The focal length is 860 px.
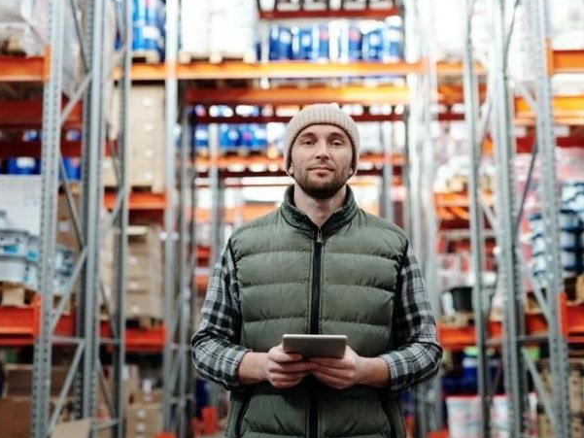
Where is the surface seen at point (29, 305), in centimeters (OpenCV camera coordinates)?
(-159, 52, 525)

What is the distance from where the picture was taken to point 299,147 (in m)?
2.68

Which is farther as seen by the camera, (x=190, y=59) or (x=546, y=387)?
(x=190, y=59)

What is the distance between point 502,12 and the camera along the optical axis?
624cm

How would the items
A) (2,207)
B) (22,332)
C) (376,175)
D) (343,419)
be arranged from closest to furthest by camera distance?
(343,419) → (22,332) → (2,207) → (376,175)

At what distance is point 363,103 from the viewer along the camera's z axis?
30.2 ft

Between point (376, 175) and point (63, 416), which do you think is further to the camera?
point (376, 175)

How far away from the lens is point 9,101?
21.1 feet

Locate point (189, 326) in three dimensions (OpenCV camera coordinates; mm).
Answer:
(-1280, 1353, 10845)

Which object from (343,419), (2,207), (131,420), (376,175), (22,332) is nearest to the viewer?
(343,419)

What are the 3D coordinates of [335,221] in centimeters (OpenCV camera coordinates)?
(14, 1, 270)

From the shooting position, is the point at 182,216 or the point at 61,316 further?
the point at 182,216

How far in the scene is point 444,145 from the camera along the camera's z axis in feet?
33.2

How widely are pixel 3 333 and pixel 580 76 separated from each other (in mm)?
4436

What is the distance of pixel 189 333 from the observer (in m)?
11.1

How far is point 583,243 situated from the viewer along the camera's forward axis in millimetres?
5596

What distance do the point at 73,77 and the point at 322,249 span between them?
3.89m

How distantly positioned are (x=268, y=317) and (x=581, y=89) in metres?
4.84

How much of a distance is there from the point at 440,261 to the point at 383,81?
2555mm

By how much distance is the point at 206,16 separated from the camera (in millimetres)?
8904

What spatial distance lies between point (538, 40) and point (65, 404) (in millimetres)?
4220

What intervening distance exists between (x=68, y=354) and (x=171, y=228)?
1560 millimetres

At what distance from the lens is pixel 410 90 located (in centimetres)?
940
